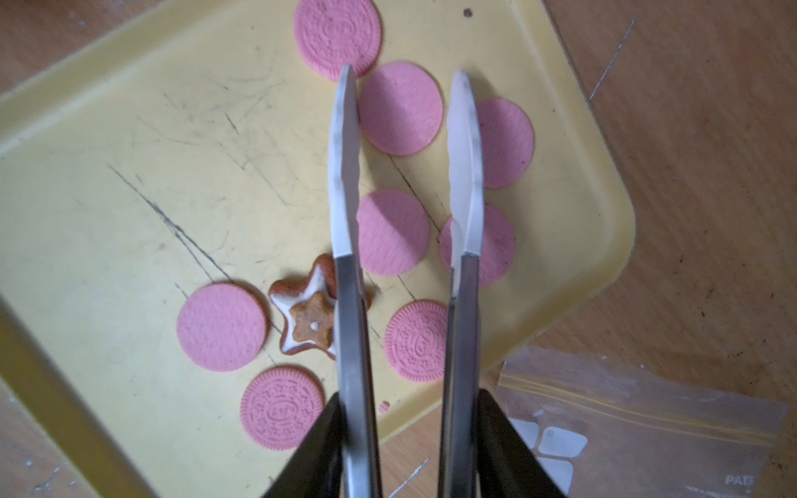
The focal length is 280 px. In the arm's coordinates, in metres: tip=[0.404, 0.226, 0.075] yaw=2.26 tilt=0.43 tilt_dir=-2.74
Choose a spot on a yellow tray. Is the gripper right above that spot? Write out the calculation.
Yellow tray: at (129, 172)
Spot straight below the gripper: (391, 339)
Gap right in the picture ≈ -0.128 m
Gap up in the picture ≈ 0.081 m
Picture right, in the arm's axes = (cos(yaw), sin(yaw)) = (cos(2.26), sin(2.26)) = (-0.636, 0.772)
Picture up, in the arm's axes = (-sin(yaw), cos(yaw)) = (-0.772, -0.636)
Move = gap right · picture right + gap up · picture up = -0.128 · (-0.636, 0.772) + 0.081 · (-0.772, -0.636) = (0.019, -0.150) m
Target = tip + move = (0.404, 0.226) + (0.019, -0.150) = (0.423, 0.076) m
Length of the move = √(0.019² + (-0.150)²) = 0.151 m
Lined up (within 0.02 m)? 0.151 ≥ 0.02, so no
